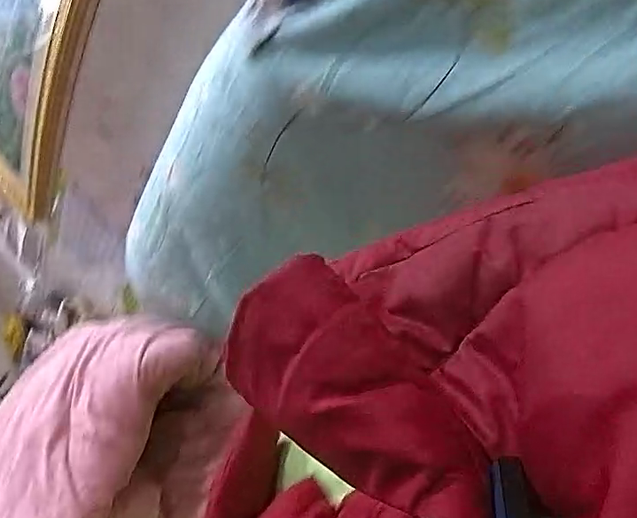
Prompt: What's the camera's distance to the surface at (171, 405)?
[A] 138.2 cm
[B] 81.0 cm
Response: [B]

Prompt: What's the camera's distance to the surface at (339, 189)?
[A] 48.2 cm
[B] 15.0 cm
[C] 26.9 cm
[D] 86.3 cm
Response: [A]

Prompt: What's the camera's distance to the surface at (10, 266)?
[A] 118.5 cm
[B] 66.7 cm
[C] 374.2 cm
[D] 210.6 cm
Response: [D]

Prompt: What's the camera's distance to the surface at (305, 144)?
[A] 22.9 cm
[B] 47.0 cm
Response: [B]

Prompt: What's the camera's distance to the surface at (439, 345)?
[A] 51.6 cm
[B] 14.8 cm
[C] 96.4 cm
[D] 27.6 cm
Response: [B]

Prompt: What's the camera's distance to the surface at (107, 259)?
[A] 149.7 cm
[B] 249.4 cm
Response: [A]

